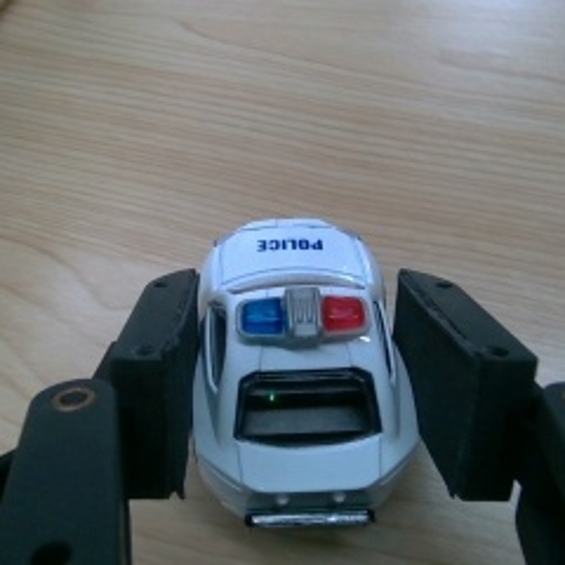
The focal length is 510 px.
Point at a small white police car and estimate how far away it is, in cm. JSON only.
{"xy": [304, 417], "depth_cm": 7.8}
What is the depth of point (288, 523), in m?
0.078
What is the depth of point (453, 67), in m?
0.159
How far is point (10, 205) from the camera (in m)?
0.157
